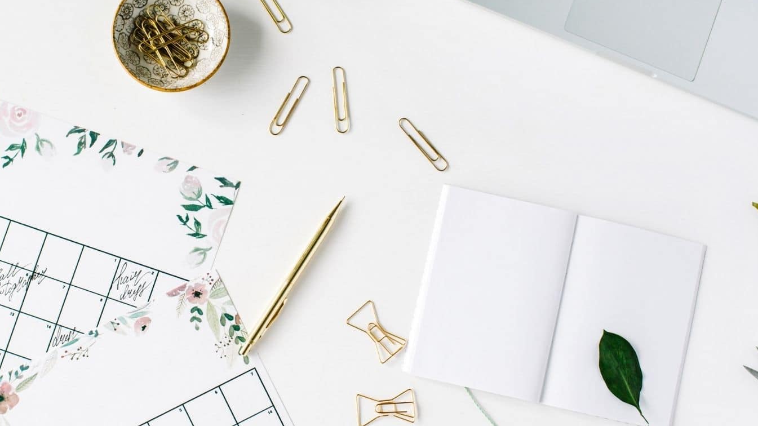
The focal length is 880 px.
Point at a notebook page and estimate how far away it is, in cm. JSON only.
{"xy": [626, 307], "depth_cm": 66.3}
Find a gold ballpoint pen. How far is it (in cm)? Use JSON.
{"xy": [291, 280], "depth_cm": 65.3}
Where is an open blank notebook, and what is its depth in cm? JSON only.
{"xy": [552, 305], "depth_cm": 66.0}
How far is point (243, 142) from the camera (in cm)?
66.4
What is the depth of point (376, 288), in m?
0.66
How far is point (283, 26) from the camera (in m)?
0.67
